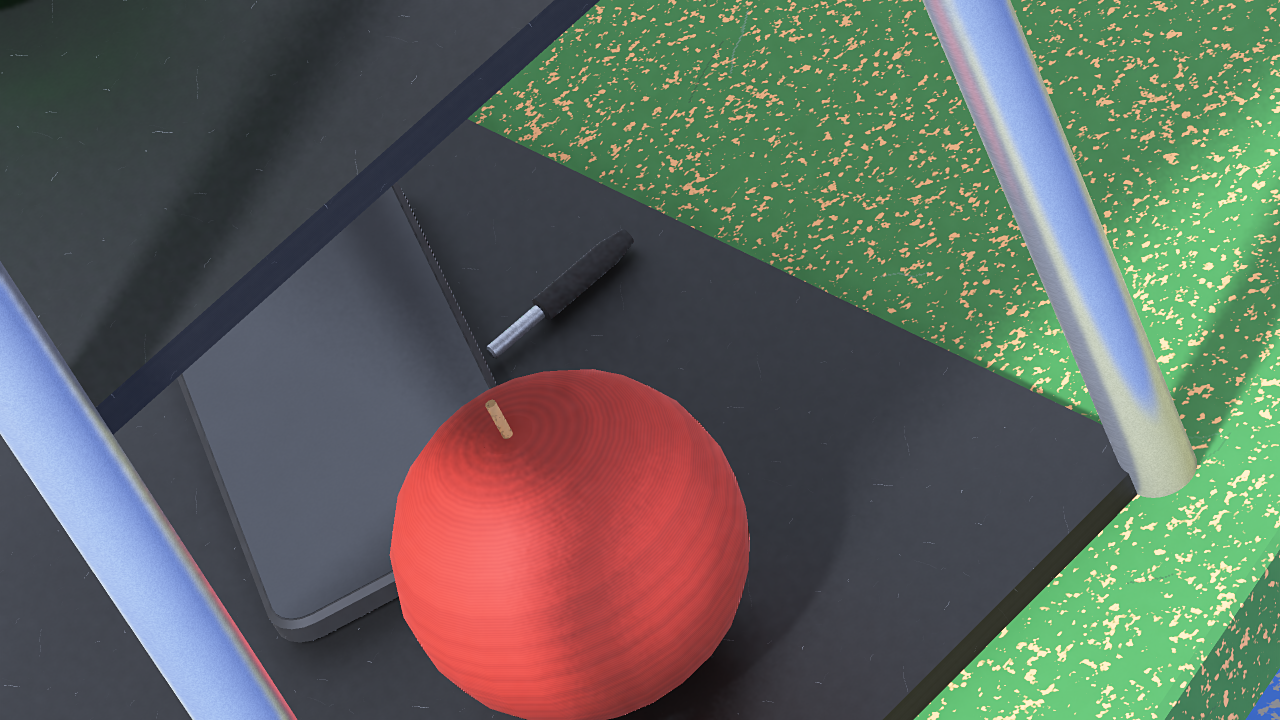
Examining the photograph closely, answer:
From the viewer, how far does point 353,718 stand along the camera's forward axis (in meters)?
1.00

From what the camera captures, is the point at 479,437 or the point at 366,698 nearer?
the point at 479,437

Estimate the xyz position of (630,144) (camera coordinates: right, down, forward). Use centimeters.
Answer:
(-0.3, -5.8, 112.9)

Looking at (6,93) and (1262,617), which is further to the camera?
(1262,617)

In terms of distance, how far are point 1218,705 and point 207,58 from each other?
27.5 cm

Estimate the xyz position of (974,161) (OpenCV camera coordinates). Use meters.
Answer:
(0.086, -0.051, 1.071)

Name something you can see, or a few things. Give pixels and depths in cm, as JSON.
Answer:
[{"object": "plug", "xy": [565, 288], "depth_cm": 107.4}]

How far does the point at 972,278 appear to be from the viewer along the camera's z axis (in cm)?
104.0

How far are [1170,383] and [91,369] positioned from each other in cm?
31.2

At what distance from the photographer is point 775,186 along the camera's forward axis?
109.4 centimetres

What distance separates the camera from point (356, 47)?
0.82 metres

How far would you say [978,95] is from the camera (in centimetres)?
88.3

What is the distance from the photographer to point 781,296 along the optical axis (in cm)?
105.0

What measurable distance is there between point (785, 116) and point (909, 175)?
0.05 m

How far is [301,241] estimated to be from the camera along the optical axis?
2.568ft

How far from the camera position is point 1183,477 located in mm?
960

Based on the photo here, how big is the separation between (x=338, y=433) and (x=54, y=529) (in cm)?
8.5

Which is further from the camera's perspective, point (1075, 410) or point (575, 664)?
point (1075, 410)
